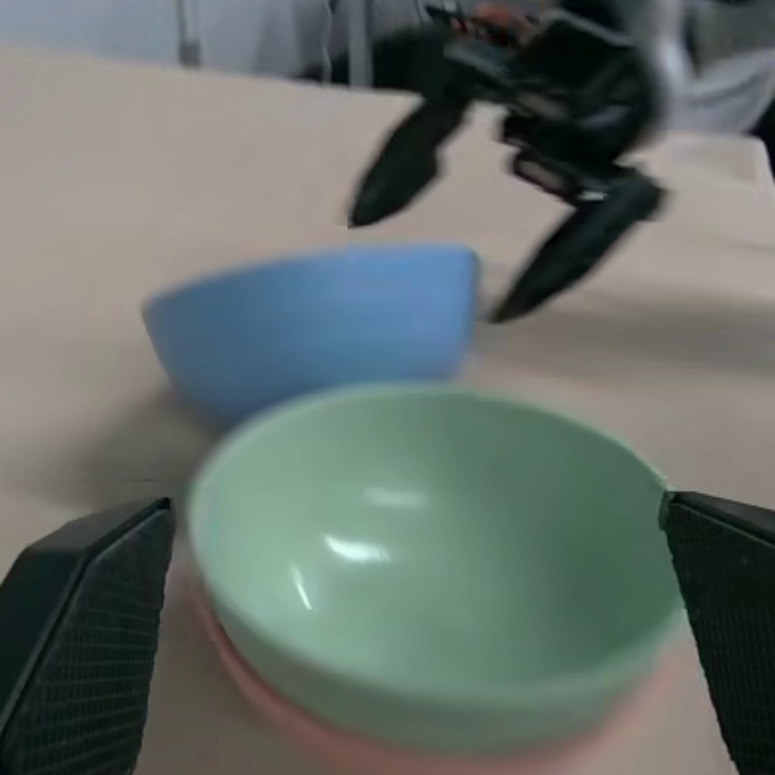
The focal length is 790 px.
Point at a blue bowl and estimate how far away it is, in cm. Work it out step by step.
Location: (252, 338)
Endpoints: (161, 361), (474, 296)
Apparent span = √((474 - 161)² + (361 - 296)²) = 320 px
Actual span ≈ 11.9 cm
Distance = focal length × actual span / apparent span = 790 × 11.9 / 320 = 29.4 cm
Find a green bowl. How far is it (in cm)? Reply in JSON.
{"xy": [434, 560], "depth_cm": 26.7}
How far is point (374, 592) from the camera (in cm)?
25.8
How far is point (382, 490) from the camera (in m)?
0.271
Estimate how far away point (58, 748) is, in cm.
6.5
